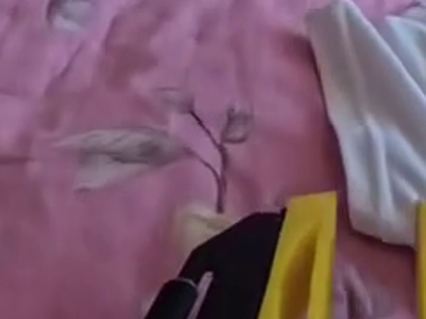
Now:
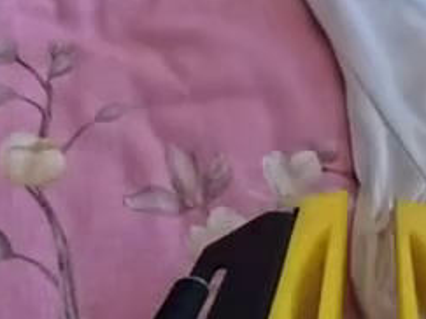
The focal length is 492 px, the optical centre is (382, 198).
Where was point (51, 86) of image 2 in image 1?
[225, 153]
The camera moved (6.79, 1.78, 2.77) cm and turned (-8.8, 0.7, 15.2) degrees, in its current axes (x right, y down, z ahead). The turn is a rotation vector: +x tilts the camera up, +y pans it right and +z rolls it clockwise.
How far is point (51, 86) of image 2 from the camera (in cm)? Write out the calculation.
Same point in image 1: (225, 153)
Lens distortion: too large to triangulate
Estimated depth: about 18.5 cm
